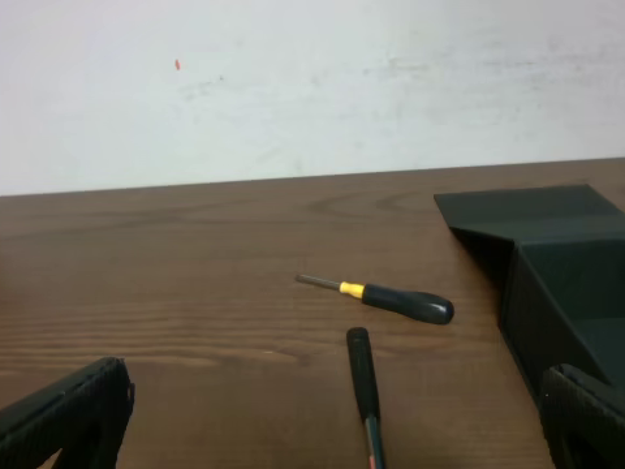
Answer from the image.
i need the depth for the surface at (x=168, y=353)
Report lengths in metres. Approximately 0.344 metres.
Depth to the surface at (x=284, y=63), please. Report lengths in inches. About 21.4 inches.
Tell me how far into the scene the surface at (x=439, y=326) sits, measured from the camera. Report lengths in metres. I'd say 0.337 metres.
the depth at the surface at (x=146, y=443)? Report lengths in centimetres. 27.7 centimetres from the camera.
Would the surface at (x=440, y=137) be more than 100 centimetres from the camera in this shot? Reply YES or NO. NO
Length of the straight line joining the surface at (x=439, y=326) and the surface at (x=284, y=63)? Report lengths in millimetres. It comes to 385 millimetres.
